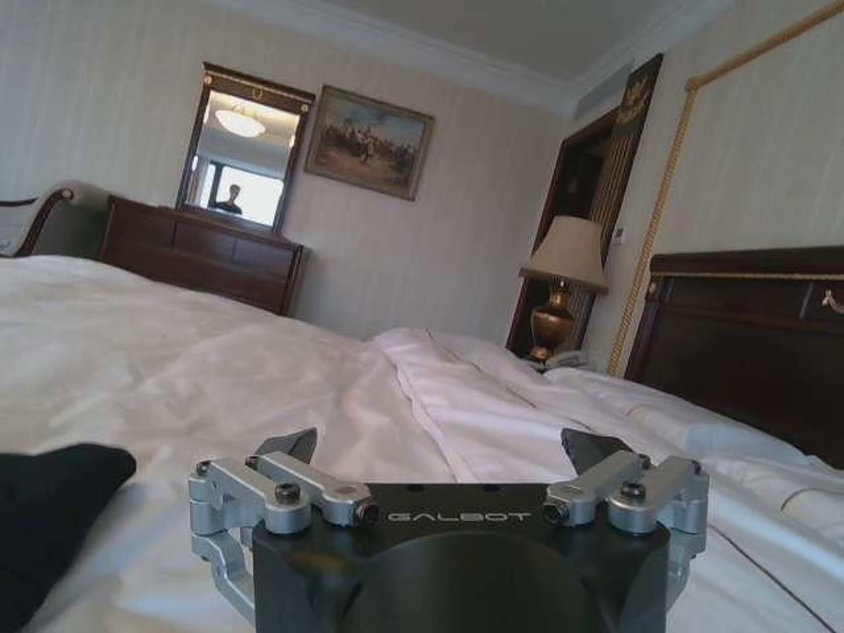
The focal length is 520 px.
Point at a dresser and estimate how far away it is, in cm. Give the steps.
Location: (203, 251)
Endpoints: (108, 224), (297, 277)
Span in the image = √((297 − 108)² + (277 − 224)²) = 196 px
True span ≈ 113.5 cm
Distance = focal length × true span / span in the image = 520 × 113.5 / 196 = 301.1 cm
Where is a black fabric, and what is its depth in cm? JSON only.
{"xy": [54, 493], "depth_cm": 34.5}
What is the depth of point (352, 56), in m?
3.53
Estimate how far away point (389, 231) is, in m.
3.69
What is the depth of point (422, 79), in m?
3.61
